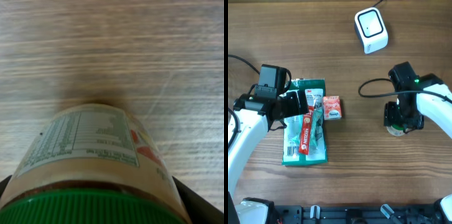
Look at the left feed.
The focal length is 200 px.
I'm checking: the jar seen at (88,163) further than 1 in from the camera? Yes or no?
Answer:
yes
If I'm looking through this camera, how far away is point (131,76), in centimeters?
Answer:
about 11.4 cm
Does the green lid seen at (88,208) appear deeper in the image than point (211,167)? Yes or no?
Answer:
no
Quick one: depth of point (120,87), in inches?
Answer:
about 4.6 in
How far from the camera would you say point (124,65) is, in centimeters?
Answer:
about 11.1 cm
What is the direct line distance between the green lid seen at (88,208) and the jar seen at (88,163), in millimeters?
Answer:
about 13 mm
